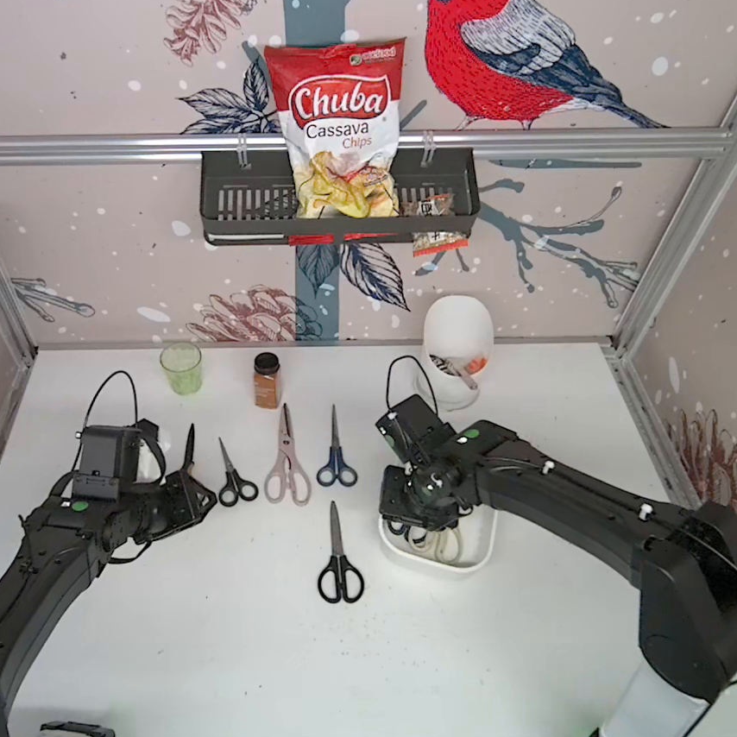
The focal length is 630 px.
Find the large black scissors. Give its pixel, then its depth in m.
(340, 581), 0.915 m
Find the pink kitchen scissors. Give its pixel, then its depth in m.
(289, 476), 1.038 m
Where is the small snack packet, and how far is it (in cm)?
(425, 242), 91.4 cm
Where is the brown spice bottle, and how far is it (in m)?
(267, 393), 1.100 m
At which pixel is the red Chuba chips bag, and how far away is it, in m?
(340, 103), 0.821 m
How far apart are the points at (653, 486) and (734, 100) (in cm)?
59.1
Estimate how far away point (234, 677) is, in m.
0.841
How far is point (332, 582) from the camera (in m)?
0.917
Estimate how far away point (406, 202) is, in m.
0.950
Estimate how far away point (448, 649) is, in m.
0.870
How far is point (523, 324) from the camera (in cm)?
125.3
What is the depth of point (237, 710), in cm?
82.2
